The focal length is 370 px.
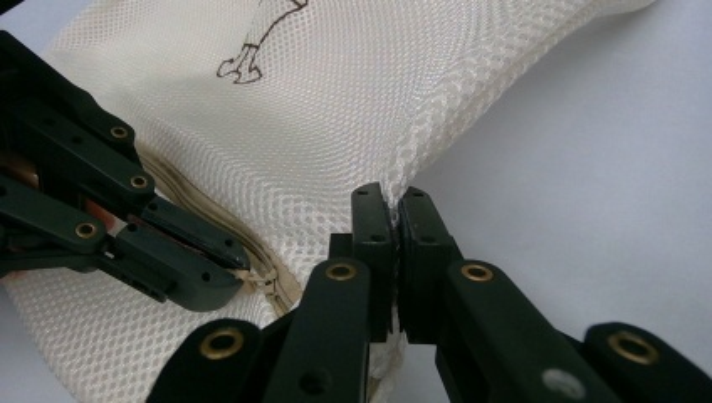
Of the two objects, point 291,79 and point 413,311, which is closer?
point 413,311

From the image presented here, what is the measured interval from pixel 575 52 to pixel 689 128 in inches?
2.41

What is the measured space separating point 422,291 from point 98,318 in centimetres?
14.3

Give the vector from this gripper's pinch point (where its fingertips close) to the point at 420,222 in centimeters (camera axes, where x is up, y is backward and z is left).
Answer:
(0.2, 2.7, -0.6)

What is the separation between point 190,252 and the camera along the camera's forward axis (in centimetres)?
11.4

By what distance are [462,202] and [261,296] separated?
90mm

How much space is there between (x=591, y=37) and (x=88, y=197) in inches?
9.46

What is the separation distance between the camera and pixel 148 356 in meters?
0.130

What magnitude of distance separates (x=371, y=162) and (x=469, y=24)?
0.263ft

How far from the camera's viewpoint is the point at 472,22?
0.554 feet

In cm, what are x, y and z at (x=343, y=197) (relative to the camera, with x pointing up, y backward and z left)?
(0.2, -15.2, 0.5)

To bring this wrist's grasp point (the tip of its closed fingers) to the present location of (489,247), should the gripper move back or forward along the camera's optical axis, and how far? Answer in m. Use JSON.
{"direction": "forward", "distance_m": 0.031}

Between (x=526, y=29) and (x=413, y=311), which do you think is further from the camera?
(x=526, y=29)

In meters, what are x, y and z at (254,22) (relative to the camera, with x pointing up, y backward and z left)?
(0.118, -0.240, 0.067)

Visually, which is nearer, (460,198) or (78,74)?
(460,198)

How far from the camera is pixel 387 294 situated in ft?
0.261

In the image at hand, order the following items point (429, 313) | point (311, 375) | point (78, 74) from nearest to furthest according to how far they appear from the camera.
1. point (311, 375)
2. point (429, 313)
3. point (78, 74)

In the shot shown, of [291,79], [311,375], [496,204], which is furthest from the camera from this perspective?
[291,79]

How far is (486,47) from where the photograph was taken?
125mm

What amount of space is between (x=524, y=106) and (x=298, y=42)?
0.134 meters

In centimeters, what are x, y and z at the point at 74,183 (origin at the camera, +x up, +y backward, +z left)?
(0.6, -13.3, 10.3)

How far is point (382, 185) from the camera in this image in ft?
0.370

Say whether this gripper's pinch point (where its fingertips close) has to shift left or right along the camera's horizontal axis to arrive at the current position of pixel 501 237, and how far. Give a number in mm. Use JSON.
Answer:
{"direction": "right", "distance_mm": 49}

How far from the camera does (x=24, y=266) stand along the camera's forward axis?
0.358ft

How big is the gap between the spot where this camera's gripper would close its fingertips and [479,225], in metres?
0.056

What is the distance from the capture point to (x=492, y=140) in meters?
0.167

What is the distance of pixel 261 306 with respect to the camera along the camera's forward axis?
0.127 metres
